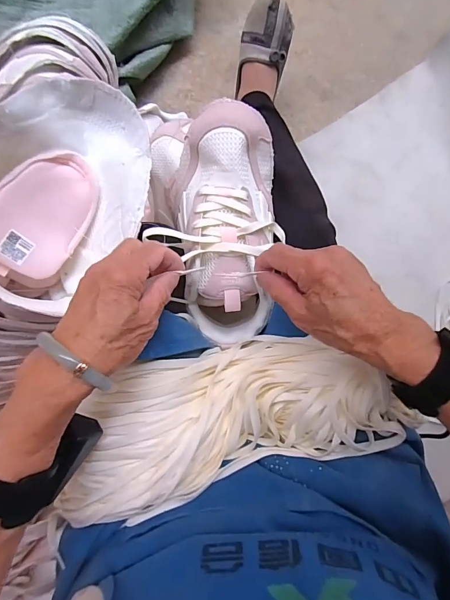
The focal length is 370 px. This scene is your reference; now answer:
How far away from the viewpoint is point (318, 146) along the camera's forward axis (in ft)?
2.38

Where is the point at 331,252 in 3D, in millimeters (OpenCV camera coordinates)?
(82, -37, 277)

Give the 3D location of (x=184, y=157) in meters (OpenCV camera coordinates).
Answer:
(-0.043, -0.150, 0.380)

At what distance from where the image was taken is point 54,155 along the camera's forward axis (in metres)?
0.34

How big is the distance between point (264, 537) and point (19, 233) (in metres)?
0.33

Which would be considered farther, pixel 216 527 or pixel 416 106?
pixel 416 106

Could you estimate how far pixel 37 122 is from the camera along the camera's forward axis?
313mm

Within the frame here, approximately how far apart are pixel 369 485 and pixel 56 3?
0.86m

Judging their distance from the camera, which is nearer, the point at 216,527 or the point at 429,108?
the point at 216,527

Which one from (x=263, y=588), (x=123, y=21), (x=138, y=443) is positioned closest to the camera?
(x=263, y=588)

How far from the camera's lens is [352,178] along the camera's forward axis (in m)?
0.71

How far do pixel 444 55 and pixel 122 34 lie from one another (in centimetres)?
63.4

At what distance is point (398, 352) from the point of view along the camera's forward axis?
0.832ft

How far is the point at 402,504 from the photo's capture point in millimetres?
343

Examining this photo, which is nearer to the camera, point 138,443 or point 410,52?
point 138,443

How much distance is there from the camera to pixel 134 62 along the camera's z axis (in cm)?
66.0

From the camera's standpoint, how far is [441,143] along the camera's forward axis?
74.3 cm

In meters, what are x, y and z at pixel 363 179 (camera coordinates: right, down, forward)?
(0.277, -0.242, 0.713)

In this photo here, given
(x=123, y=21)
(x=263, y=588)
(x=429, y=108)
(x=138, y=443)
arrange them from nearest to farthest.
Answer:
(x=263, y=588)
(x=138, y=443)
(x=123, y=21)
(x=429, y=108)

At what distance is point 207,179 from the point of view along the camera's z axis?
35.9 cm

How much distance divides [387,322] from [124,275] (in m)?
0.19

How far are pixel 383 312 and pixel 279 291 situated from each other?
0.08 meters

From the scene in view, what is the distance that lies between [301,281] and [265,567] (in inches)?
7.95
